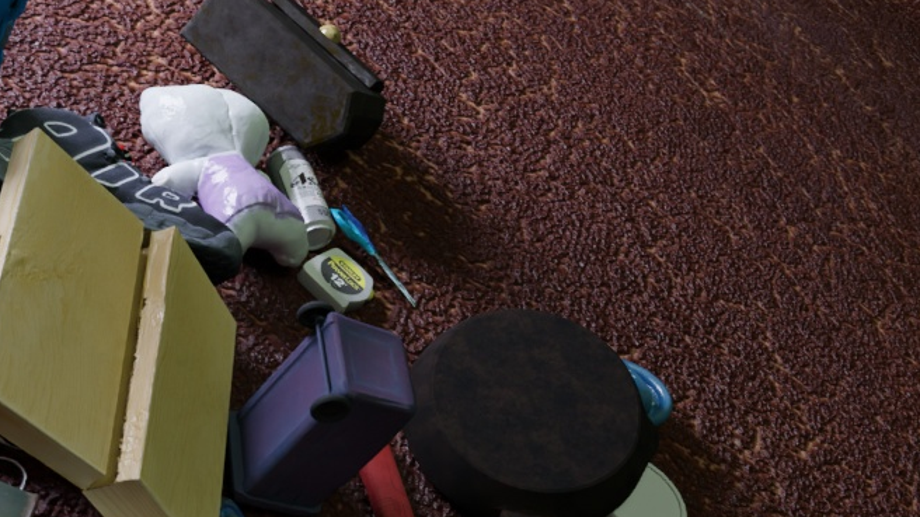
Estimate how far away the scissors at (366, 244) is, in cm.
127.7
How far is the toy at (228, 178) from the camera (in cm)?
120.4
